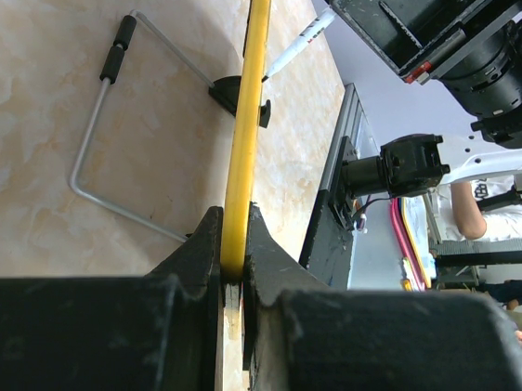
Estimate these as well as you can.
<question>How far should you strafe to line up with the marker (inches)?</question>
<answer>right by 2.5 inches</answer>
